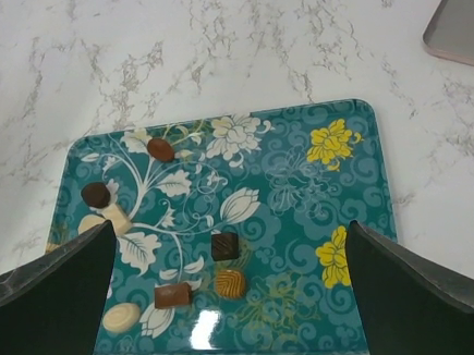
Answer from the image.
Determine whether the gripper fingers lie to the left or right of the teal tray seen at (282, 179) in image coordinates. Left
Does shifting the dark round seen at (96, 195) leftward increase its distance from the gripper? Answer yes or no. Yes
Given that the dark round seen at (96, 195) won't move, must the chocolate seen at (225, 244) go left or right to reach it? Left
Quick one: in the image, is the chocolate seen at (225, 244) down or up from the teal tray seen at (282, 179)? Down
